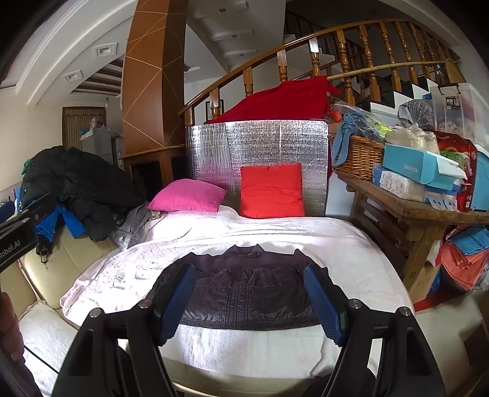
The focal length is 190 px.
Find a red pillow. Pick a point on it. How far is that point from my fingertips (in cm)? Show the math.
Where the fingertips would meet: at (249, 266), depth ≈ 12.9 cm
Red pillow: at (270, 191), depth ≈ 120.1 cm
Forward = object depth − fingertip depth = 120.1 − 12.9 = 107.2 cm
Right of the fingertips ≈ 14.9 cm
Down from the fingertips ≈ -19.1 cm
Distance = √(forward² + right² + down²) = √(107.2² + 14.9² + (-19.1)²) = 109.9 cm
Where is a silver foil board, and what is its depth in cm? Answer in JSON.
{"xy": [260, 146], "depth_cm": 126.0}
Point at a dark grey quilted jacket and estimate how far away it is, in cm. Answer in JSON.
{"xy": [248, 290], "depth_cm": 47.0}
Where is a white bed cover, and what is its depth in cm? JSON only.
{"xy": [214, 238], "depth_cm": 89.7}
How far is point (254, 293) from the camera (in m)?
0.459
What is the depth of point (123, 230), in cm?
81.2
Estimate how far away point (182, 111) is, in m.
1.248
